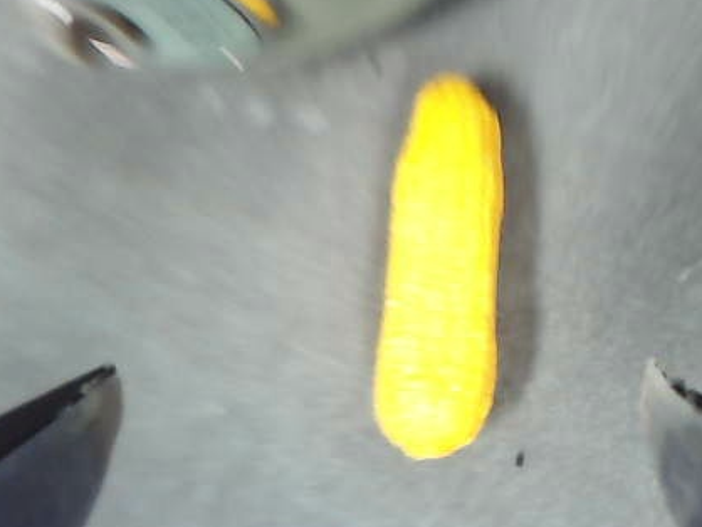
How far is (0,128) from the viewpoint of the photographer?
0.37 metres

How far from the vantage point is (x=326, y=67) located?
322mm

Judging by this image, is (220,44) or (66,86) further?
(66,86)

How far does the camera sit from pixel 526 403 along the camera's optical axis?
279mm

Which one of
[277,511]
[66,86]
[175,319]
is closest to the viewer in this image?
[277,511]

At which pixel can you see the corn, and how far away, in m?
(439, 266), 0.262 m

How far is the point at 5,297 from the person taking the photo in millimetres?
360

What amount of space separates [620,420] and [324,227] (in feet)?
0.45

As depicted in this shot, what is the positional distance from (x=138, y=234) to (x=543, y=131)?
18.0 centimetres

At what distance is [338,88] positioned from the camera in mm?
319

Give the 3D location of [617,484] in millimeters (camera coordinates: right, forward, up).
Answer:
(94, 264, -78)

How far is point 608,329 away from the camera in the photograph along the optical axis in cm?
27.1

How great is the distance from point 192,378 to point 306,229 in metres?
0.08

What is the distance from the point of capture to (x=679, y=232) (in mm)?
266

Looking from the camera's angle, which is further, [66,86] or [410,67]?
[66,86]

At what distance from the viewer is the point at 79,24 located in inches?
9.83

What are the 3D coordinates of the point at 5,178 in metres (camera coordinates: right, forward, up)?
(-0.162, 0.368, 0.040)

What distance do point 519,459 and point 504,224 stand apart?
0.09m
